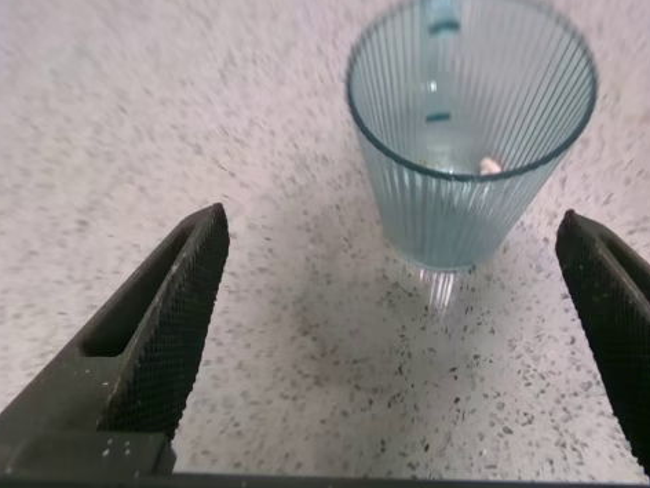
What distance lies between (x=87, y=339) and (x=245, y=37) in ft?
0.980

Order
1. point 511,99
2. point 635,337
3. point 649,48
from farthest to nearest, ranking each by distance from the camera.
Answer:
point 649,48 → point 511,99 → point 635,337

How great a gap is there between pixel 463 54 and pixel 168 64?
230 mm

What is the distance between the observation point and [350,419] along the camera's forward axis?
0.214 metres

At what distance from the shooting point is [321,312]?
0.237 metres

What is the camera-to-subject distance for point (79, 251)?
0.277m

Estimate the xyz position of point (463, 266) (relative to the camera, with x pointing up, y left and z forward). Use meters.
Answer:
(-0.012, -0.073, 0.228)

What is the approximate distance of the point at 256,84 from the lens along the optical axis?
1.009 ft

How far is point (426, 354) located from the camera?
0.721 ft

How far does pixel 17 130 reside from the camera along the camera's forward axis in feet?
1.068

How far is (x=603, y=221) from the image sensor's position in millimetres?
231

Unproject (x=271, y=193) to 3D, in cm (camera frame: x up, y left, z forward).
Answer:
(3.0, 3.1, 27.1)

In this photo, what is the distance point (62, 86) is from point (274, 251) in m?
0.219

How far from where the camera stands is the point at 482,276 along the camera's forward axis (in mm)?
230

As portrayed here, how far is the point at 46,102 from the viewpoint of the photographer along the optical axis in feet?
1.090

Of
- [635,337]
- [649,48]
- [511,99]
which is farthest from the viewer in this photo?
[649,48]

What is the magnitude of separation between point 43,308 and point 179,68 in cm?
18.3

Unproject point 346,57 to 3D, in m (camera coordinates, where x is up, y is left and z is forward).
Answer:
(0.129, -0.015, 0.305)

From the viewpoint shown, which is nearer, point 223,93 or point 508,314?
point 508,314

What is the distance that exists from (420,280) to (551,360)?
74 mm

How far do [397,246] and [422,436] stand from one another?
0.094m

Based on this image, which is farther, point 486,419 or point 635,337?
point 486,419

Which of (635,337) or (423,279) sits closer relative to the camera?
(635,337)
